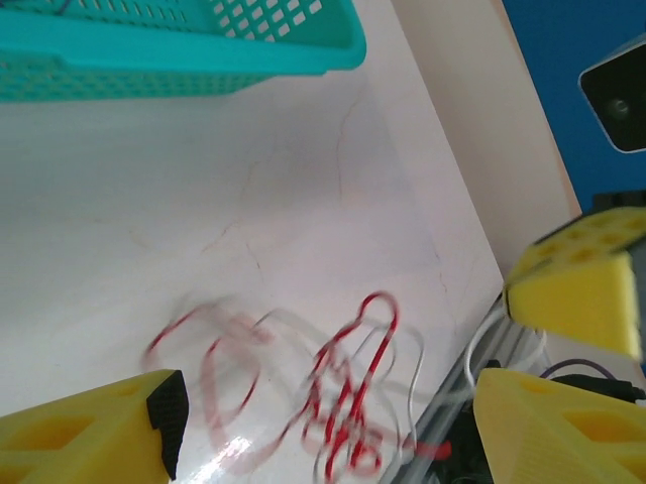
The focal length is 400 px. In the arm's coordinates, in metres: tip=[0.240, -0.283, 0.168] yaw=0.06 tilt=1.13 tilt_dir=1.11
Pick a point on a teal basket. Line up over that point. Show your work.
Teal basket: pixel (66, 49)
Going straight down, the gripper lands at: (101, 411)
Offset right in the image ≈ -0.067 m
Offset up in the image ≈ 0.094 m
Image right, in the arm's axes = (cos(yaw), sin(yaw)) = (cos(0.06), sin(0.06)) = (0.998, 0.060)
Image up, in the arm's axes = (-sin(yaw), cos(yaw)) = (-0.060, 0.998)
Move = offset right × image right + offset up × image up = -0.067 × (0.998, 0.060) + 0.094 × (-0.060, 0.998) = (-0.073, 0.090) m
New position = tip + move = (0.240, -0.283) + (-0.073, 0.090) = (0.167, -0.193) m
Distance to move = √((-0.073)² + 0.090²) = 0.116 m
Lined up already (within 0.02 m)? 0.116 ≥ 0.02, so no
